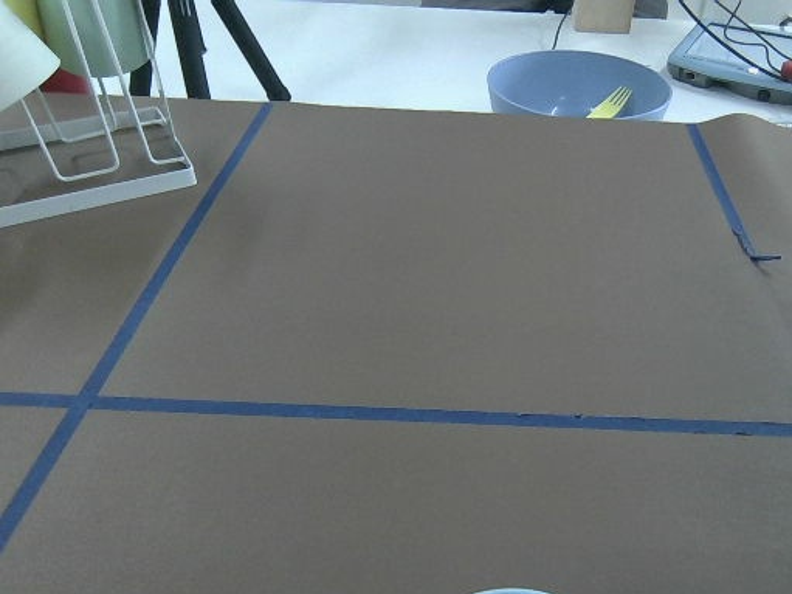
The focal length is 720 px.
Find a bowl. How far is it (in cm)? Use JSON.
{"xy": [560, 81], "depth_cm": 82.8}
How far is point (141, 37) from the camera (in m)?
0.541
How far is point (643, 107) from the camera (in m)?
0.800
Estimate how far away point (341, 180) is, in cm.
57.5
